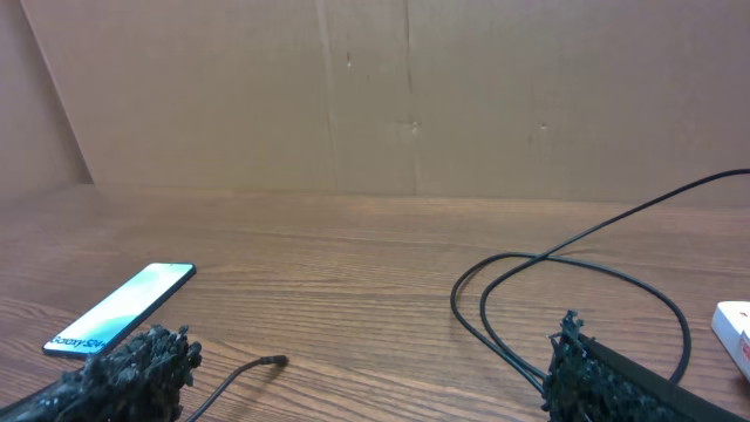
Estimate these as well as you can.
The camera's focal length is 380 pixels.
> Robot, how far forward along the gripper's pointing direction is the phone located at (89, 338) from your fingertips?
22.7 cm
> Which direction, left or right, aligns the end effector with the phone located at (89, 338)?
left
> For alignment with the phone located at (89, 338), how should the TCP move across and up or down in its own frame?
29.5 cm left, 21.3 cm down
